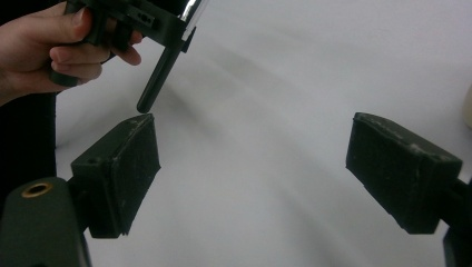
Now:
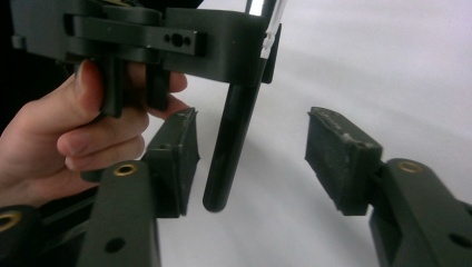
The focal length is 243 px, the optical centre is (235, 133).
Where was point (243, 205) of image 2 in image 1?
[176, 177]
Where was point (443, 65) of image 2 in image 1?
[331, 99]
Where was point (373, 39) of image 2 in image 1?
[297, 74]
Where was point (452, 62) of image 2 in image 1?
[336, 99]
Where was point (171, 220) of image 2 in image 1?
hidden
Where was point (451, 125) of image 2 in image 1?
[324, 137]
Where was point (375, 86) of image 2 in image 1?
[290, 105]
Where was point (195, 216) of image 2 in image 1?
hidden
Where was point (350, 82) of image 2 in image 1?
[275, 100]
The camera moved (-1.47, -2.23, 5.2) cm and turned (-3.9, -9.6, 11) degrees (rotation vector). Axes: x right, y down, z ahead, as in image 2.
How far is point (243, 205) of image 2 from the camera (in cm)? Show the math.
In image 1: (176, 177)
Lens distortion: small
Without the rotation = (176, 177) rotated by (3.9, 9.6, -11) degrees = (226, 166)
Parallax in y = 166 − 205 = -39 px
Pixels from centre = 166 − 133 = 33 px
Depth = (focal length × move down − pixels from centre × move ahead) / parallax = (243 × (-2.23) − 33 × 5.2) / (-39) = (-541.89 − 171.6) / (-39) = -713.49 / (-39) = 18.3 cm
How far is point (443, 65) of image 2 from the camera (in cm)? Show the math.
In image 1: (331, 99)
Lens distortion: small
Without the rotation = (331, 99) rotated by (3.9, 9.6, -11) degrees = (372, 55)
Parallax in x = 372 − 443 = -71 px
Pixels from centre = 372 − 235 = 137 px
Depth = (focal length × move right − pixels from centre × move ahead) / parallax = (243 × (-1.47) − 137 × 5.2) / (-71) = (-357.21 − 712.4) / (-71) = -1069.61 / (-71) = 15.1 cm
